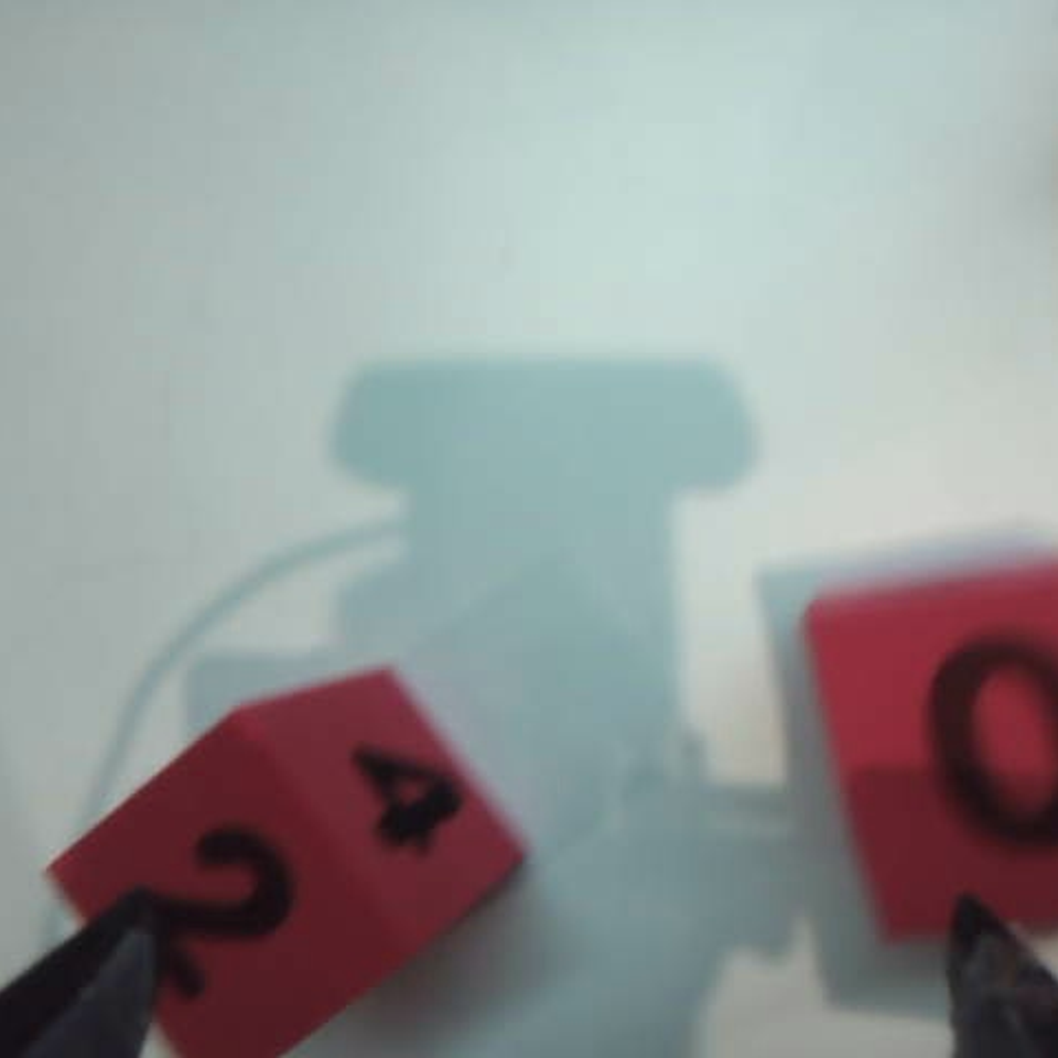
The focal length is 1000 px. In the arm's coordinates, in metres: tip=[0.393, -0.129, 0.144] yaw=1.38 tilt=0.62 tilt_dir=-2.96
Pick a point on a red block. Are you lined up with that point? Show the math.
Red block: at (316, 836)
Spot straight below the gripper: (734, 759)
Offset right in the image ≈ -0.059 m
Offset up in the image ≈ -0.008 m
Image right, in the arm's axes = (cos(yaw), sin(yaw)) = (cos(1.38), sin(1.38)) = (0.190, 0.982)
Image up, in the arm's axes = (-sin(yaw), cos(yaw)) = (-0.982, 0.190)
Move = offset right × image right + offset up × image up = -0.059 × (0.190, 0.982) + (-0.008) × (-0.982, 0.190) = (-0.003, -0.059) m
Goal = tip + move = (0.393, -0.129) + (-0.003, -0.059) = (0.390, -0.188) m
Length of the move = √((-0.003)² + (-0.059)²) = 0.059 m
Lined up (within 0.02 m)? 0.059 ≥ 0.02, so no
